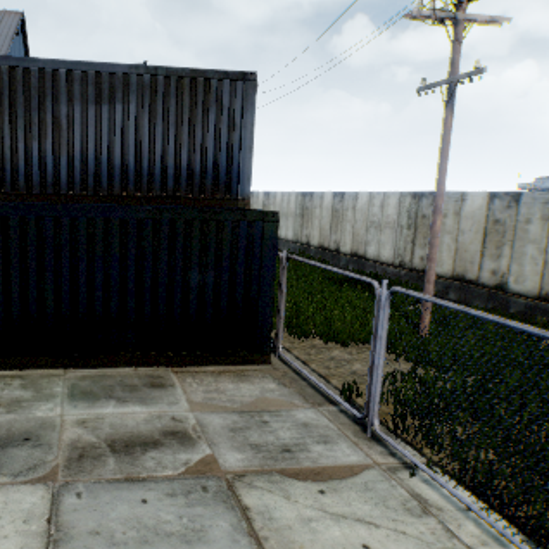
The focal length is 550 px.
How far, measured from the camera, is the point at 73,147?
11.6 m

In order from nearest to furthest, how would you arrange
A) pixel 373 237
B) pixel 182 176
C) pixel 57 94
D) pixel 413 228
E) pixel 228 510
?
pixel 228 510 → pixel 57 94 → pixel 182 176 → pixel 413 228 → pixel 373 237

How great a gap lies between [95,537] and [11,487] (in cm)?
137

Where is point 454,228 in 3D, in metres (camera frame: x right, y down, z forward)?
(5.87, -1.50, 20.43)

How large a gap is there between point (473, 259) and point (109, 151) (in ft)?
41.6

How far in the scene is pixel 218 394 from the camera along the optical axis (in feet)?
30.0

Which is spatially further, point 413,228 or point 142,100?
point 413,228

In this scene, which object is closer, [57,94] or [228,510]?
[228,510]

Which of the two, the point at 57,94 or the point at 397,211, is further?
the point at 397,211

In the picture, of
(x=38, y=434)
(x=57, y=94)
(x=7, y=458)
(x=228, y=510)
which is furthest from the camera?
(x=57, y=94)

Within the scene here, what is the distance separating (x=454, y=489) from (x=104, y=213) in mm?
6825

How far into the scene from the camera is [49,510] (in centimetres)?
528

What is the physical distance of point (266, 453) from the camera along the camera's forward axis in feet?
23.6

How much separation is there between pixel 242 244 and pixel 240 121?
143 inches

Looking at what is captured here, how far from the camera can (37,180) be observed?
11402 millimetres

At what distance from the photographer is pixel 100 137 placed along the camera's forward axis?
11.7 m

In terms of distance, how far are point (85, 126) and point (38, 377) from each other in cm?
562

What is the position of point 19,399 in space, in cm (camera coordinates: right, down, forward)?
(-402, 198, 806)

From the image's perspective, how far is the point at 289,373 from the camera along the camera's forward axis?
10.6m

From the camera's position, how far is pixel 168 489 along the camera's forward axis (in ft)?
19.7

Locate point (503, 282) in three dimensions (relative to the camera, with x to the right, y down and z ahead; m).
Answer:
(6.64, 0.29, 18.30)

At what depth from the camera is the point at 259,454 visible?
7114 millimetres

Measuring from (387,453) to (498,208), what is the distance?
12.9 m
